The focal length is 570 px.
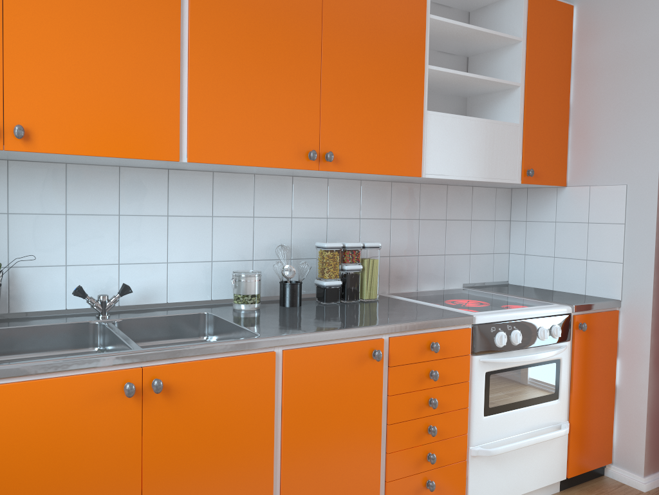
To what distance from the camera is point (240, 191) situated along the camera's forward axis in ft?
7.92

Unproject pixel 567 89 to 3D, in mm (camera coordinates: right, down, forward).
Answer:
(1306, -777, 2923)

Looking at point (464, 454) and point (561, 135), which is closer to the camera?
point (464, 454)

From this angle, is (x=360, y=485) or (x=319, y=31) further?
(x=319, y=31)

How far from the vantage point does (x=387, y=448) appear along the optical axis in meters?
2.04

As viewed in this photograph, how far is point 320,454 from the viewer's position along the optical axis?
74.3 inches

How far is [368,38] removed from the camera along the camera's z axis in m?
2.28

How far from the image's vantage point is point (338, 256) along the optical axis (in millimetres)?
2436

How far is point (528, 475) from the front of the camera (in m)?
2.44

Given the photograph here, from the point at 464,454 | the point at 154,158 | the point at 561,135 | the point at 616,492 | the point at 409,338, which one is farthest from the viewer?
the point at 561,135

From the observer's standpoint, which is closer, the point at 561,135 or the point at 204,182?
the point at 204,182

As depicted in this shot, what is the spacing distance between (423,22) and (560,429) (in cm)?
187

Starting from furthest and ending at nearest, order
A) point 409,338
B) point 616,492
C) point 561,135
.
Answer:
point 561,135
point 616,492
point 409,338

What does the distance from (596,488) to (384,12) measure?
2.34 metres

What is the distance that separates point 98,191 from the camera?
6.97ft

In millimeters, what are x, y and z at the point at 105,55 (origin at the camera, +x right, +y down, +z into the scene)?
(-642, -577, 1772)

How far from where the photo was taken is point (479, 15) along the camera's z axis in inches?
117

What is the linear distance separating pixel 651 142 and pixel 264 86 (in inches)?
71.1

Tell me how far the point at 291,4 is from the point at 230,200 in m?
0.80

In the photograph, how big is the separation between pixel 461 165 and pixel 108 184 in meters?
1.51

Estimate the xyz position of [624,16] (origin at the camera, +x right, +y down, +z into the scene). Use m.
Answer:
(1.48, -1.06, 2.70)

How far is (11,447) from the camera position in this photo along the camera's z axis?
141cm

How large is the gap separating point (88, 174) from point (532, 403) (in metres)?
2.03
